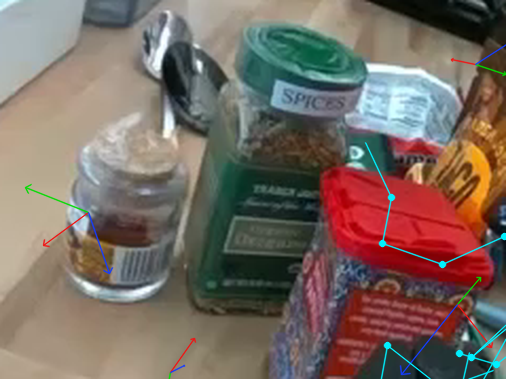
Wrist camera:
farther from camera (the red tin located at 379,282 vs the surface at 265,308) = the surface at 265,308
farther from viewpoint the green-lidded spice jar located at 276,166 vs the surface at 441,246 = the green-lidded spice jar located at 276,166
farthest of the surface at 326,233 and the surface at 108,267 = the surface at 108,267
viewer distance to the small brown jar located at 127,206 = 241 mm
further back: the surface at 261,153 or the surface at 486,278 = the surface at 261,153
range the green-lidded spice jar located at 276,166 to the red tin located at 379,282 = 69 mm
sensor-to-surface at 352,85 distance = 224 mm
